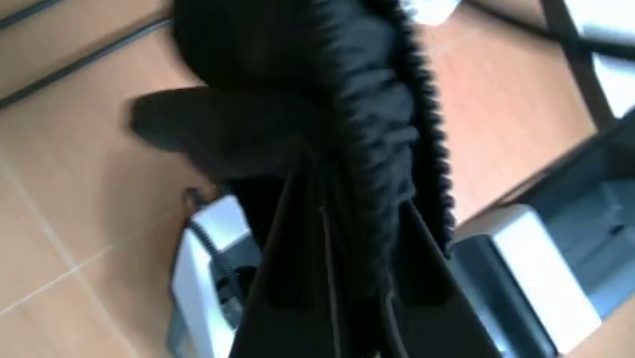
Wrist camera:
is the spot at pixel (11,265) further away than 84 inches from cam no
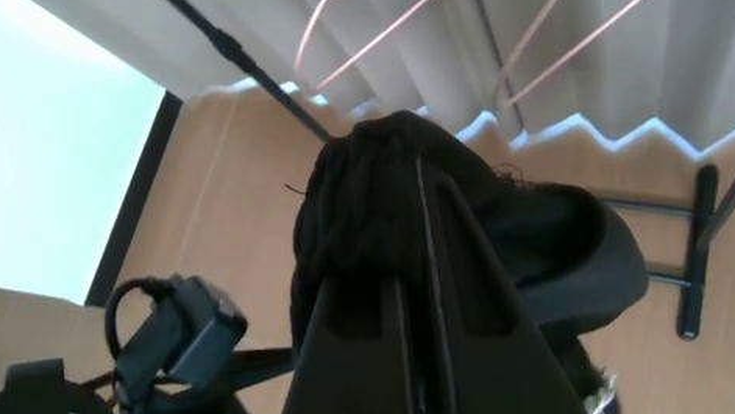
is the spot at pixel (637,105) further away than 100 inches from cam no
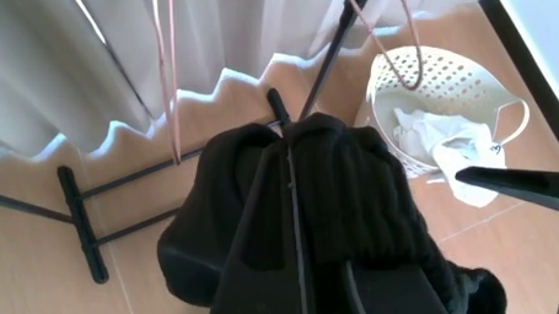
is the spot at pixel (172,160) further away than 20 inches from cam yes
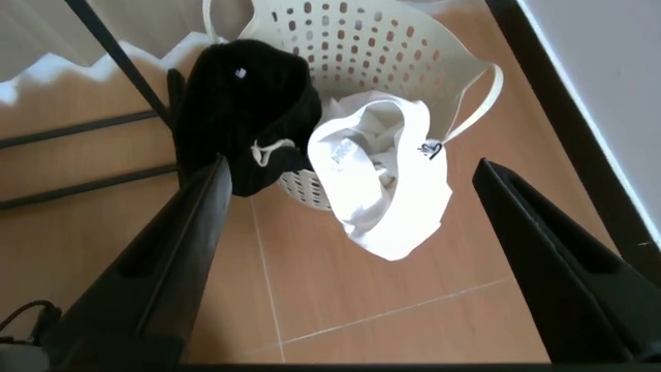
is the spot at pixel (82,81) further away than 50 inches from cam no
